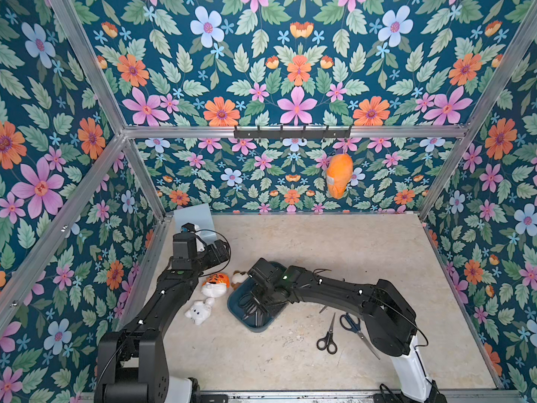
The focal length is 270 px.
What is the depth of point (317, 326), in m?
0.909
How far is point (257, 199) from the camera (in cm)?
121.6
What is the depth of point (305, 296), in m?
0.633
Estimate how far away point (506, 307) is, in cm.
82.9
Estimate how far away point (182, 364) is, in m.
0.836
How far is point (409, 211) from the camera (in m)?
1.247
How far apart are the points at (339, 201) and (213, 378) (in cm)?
84.8
